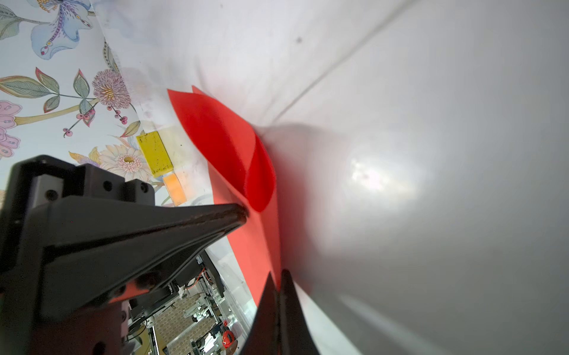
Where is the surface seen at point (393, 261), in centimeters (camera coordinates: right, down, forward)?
(2.8, 2.1, 4.8)

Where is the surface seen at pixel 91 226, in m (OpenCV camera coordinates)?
(-0.080, 0.024, 0.085)

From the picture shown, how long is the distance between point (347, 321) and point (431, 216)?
0.190ft

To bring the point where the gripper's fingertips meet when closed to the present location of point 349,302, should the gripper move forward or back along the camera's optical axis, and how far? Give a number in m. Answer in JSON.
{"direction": "back", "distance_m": 0.026}

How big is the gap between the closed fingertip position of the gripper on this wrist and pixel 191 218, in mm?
49

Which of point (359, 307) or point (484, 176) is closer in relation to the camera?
point (484, 176)

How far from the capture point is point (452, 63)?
0.027 meters

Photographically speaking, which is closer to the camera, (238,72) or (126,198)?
(238,72)

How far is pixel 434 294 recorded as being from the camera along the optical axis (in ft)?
0.139

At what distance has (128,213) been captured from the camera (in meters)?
0.091

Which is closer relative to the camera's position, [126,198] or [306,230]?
[306,230]

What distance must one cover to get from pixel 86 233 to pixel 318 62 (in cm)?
10.9

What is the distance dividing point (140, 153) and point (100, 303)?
619mm

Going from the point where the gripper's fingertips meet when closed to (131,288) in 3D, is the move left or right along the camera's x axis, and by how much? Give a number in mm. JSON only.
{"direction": "left", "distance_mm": 78}

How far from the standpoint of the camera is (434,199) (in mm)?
35

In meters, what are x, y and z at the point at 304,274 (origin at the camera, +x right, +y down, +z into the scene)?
(0.012, 0.043, 0.087)

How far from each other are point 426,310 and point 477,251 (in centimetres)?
2.1

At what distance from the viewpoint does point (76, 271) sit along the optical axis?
7.9 centimetres

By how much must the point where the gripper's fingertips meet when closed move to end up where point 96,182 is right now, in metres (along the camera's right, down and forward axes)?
(-0.111, -0.042, 0.029)

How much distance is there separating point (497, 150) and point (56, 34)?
2.350ft

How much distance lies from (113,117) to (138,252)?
0.610 meters

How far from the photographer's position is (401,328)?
0.054 meters

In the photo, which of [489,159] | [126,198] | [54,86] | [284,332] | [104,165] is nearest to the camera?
[489,159]

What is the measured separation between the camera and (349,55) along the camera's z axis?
37 mm

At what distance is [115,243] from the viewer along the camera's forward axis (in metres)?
0.085

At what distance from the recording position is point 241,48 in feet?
0.204

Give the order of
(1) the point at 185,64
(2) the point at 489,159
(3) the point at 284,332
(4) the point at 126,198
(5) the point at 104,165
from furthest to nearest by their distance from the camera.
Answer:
(5) the point at 104,165, (4) the point at 126,198, (1) the point at 185,64, (3) the point at 284,332, (2) the point at 489,159
